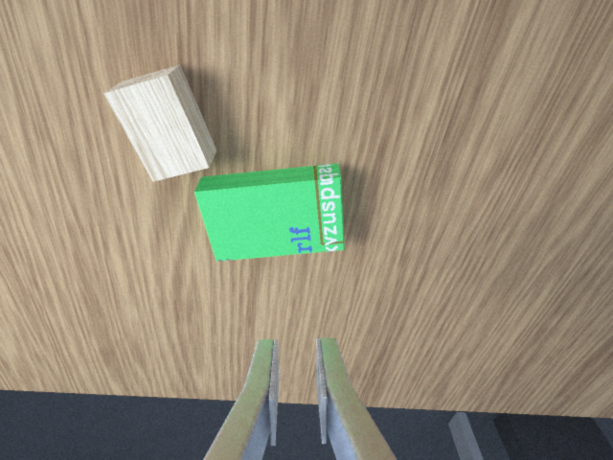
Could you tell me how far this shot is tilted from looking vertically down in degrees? 36
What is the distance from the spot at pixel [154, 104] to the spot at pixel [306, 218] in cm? 9
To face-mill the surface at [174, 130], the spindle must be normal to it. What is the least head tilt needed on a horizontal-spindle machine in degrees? 90
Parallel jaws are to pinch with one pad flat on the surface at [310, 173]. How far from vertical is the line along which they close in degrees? 90
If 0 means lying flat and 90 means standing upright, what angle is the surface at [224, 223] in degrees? 0
